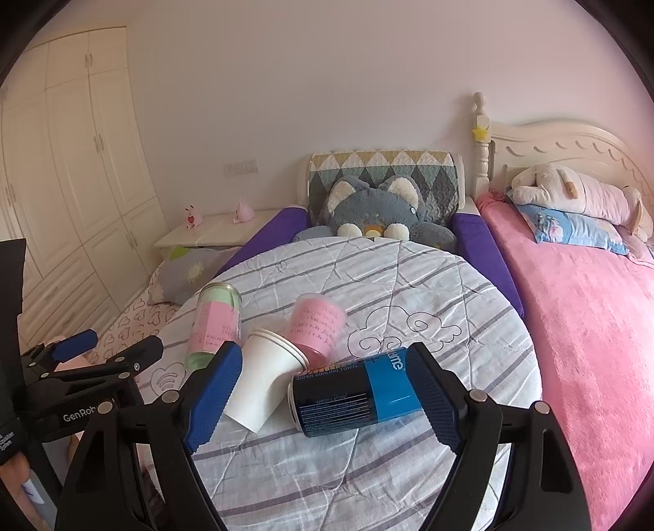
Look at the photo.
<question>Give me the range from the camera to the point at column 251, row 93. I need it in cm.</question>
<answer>about 105.7 cm</answer>
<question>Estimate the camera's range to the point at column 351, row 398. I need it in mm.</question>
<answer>about 187 mm</answer>
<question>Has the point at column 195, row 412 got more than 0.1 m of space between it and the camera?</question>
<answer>no</answer>
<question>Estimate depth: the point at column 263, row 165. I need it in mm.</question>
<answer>about 1310 mm</answer>
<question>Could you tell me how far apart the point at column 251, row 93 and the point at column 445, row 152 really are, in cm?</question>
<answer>about 104.0 cm</answer>
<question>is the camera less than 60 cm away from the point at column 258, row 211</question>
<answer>no</answer>
